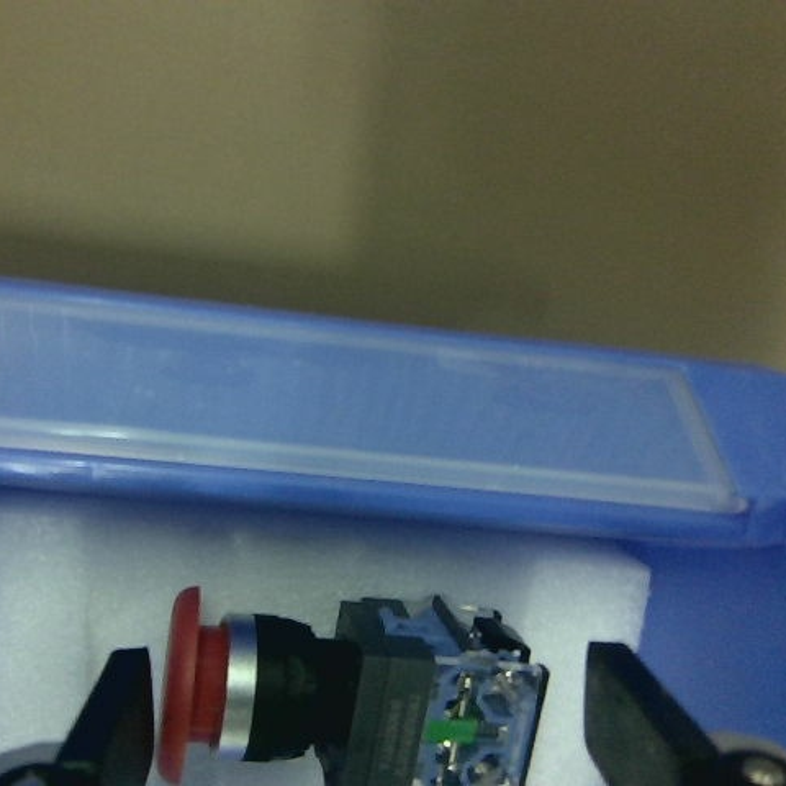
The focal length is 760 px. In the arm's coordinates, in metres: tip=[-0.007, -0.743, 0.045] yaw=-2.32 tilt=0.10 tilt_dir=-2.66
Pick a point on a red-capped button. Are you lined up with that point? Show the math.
Red-capped button: at (333, 704)
Spot straight below the gripper: (363, 667)
Gap right in the picture ≈ -0.007 m
Gap up in the picture ≈ -0.005 m
Picture right, in the arm's axes = (cos(yaw), sin(yaw)) = (cos(-2.32), sin(-2.32)) = (-0.681, -0.732)
Picture up, in the arm's axes = (-sin(yaw), cos(yaw)) = (0.732, -0.681)
Move = gap right × picture right + gap up × picture up = -0.007 × (-0.681, -0.732) + (-0.005) × (0.732, -0.681) = (0.001, 0.009) m
Target = tip + move = (-0.007, -0.743) + (0.001, 0.009) = (-0.006, -0.734) m
Distance to move = √(0.001² + 0.009²) = 0.009 m
Lined up (within 0.02 m)? 0.009 < 0.02, so yes
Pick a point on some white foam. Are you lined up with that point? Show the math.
White foam: at (22, 575)
Spot straight below the gripper: (363, 667)
Gap right in the picture ≈ -0.075 m
Gap up in the picture ≈ 0.015 m
Picture right, in the arm's axes = (cos(yaw), sin(yaw)) = (cos(-2.32), sin(-2.32)) = (-0.681, -0.732)
Picture up, in the arm's axes = (-sin(yaw), cos(yaw)) = (0.732, -0.681)
Move = gap right × picture right + gap up × picture up = -0.075 × (-0.681, -0.732) + 0.015 × (0.732, -0.681) = (0.062, 0.045) m
Target = tip + move = (-0.007, -0.743) + (0.062, 0.045) = (0.055, -0.698) m
Distance to move = √(0.062² + 0.045²) = 0.077 m
Lined up (within 0.02 m)? 0.077 ≥ 0.02, so no
